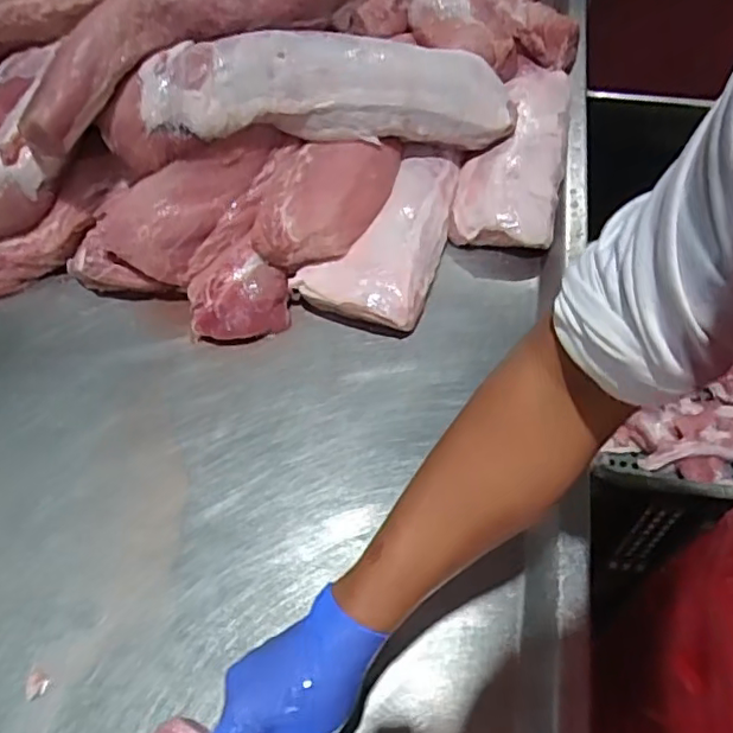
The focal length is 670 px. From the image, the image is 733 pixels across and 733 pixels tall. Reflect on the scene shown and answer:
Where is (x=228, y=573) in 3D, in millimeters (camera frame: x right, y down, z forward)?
(-122, 183, 591)

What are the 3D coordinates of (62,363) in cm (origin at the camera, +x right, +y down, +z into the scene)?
(-33.8, -0.3, 74.4)

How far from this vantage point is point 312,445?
661mm

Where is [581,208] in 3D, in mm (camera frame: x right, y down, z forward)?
(261, -192, 811)

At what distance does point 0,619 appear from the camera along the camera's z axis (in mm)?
576

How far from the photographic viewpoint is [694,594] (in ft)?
1.325

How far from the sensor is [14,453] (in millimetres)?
680

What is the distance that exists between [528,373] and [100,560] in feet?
1.392

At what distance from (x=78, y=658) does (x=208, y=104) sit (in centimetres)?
53.1

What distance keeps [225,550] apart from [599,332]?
39.6cm

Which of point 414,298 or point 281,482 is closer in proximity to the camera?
point 281,482

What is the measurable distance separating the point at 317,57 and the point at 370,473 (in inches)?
17.57

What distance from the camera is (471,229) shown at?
0.773m

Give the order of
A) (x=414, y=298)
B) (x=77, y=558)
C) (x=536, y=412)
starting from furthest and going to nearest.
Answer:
(x=414, y=298) > (x=77, y=558) > (x=536, y=412)

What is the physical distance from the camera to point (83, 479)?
65.0cm

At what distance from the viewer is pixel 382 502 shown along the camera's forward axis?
2.043ft

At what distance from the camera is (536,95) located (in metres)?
0.866

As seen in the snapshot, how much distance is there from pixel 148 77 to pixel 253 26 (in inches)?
4.87

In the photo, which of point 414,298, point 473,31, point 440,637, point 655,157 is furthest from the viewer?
point 655,157

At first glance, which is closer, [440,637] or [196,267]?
[440,637]

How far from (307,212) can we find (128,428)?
29.3cm

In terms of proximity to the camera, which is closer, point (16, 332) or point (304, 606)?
point (304, 606)

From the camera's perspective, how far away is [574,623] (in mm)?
519
